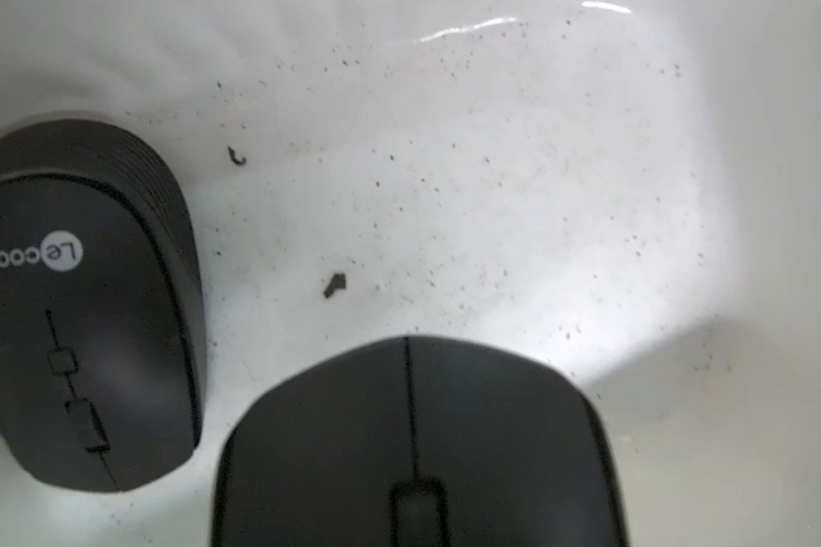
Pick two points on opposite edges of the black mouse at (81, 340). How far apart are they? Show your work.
Actual size ≈ 9.1 cm
Opposite edges: (50, 122), (103, 490)
Size in the image = √((103 - 50)² + (490 - 122)²) = 372 px
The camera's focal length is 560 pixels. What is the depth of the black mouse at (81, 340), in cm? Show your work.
Depth = focal length · actual size / size in the image = 560 · 9.1 / 372 = 13.7 cm
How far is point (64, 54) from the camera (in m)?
0.134
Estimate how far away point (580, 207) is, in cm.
16.8
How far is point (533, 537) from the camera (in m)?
0.071
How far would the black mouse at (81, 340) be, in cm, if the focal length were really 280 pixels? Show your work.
Depth = focal length · actual size / size in the image = 280 · 9.1 / 372 = 6.8 cm
